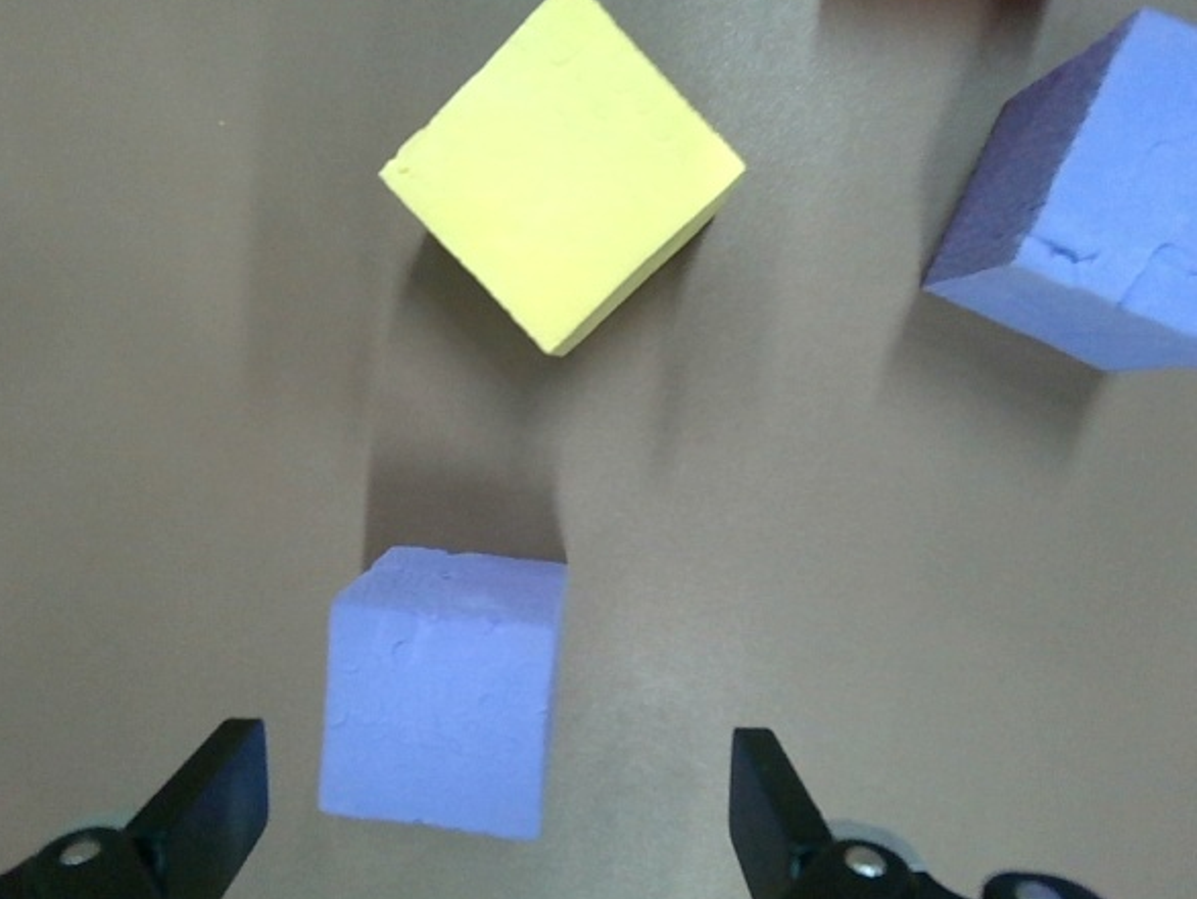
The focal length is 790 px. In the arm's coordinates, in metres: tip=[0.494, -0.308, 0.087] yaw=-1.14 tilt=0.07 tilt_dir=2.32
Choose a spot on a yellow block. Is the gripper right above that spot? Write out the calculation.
Yellow block: pixel (564, 164)
Spot straight below the gripper: (519, 697)
Error right in the picture ≈ 0.015 m
Error up in the picture ≈ 0.130 m
Picture right, in the arm's axes = (cos(yaw), sin(yaw)) = (cos(-1.14), sin(-1.14)) = (0.418, -0.909)
Picture up, in the arm's axes = (-sin(yaw), cos(yaw)) = (0.909, 0.418)
Move = error right · picture right + error up · picture up = 0.015 · (0.418, -0.909) + 0.130 · (0.909, 0.418) = (0.124, 0.041) m
Target = tip + move = (0.494, -0.308) + (0.124, 0.041) = (0.618, -0.267) m
Distance to move = √(0.124² + 0.041²) = 0.131 m
Lined up (within 0.02 m)? 0.131 ≥ 0.02, so no
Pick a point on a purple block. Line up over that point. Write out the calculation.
Purple block: pixel (448, 691)
Spot straight below the gripper: (519, 697)
Error right in the picture ≈ -0.018 m
Error up in the picture ≈ 0.002 m
Picture right, in the arm's axes = (cos(yaw), sin(yaw)) = (cos(-1.14), sin(-1.14)) = (0.418, -0.909)
Picture up, in the arm's axes = (-sin(yaw), cos(yaw)) = (0.909, 0.418)
Move = error right · picture right + error up · picture up = -0.018 · (0.418, -0.909) + 0.002 · (0.909, 0.418) = (-0.006, 0.017) m
Target = tip + move = (0.494, -0.308) + (-0.006, 0.017) = (0.488, -0.291) m
Distance to move = √((-0.006)² + 0.017²) = 0.018 m
Lined up to begin with (within 0.02 m)? 0.018 < 0.02, so yes
